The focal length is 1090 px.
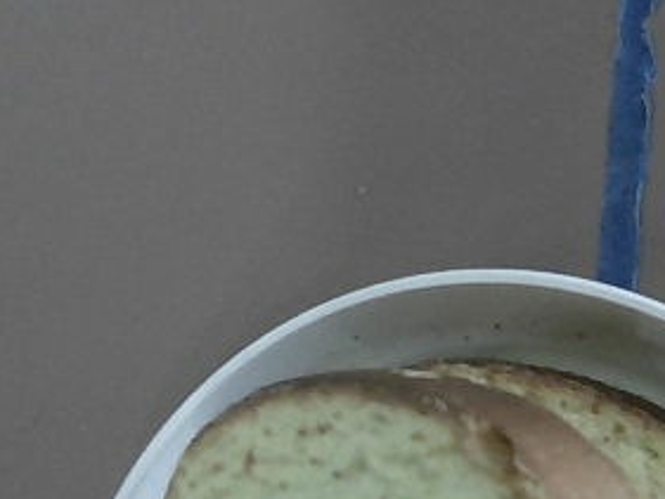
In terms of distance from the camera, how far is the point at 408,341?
0.797ft

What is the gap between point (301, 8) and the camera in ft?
0.959

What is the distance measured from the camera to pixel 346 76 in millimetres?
283

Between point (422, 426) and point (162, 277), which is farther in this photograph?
point (162, 277)

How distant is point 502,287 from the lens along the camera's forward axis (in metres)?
0.227

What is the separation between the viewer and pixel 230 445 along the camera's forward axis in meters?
0.197

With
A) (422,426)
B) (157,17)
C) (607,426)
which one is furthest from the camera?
(157,17)

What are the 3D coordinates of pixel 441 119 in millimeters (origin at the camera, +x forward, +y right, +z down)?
(268, 27, -32)

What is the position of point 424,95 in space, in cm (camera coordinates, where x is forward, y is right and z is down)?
(27.1, 2.3, -3.8)

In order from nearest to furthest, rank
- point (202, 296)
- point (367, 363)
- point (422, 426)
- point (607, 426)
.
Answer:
1. point (422, 426)
2. point (607, 426)
3. point (367, 363)
4. point (202, 296)

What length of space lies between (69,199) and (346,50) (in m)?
0.092

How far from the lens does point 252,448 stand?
0.194 meters

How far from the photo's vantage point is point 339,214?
0.911 ft

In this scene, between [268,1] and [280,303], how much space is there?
8.2cm

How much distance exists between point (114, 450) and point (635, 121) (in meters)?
0.160

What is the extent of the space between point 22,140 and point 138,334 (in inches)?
2.83

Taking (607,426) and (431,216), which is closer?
(607,426)

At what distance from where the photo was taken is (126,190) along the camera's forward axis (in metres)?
0.311

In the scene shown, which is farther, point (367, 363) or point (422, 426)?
point (367, 363)

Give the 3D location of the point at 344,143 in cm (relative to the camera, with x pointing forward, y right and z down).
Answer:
(28.0, 0.3, -2.7)

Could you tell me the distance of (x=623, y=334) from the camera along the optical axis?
218 millimetres

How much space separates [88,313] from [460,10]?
0.130 metres

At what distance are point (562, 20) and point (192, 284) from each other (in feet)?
0.386
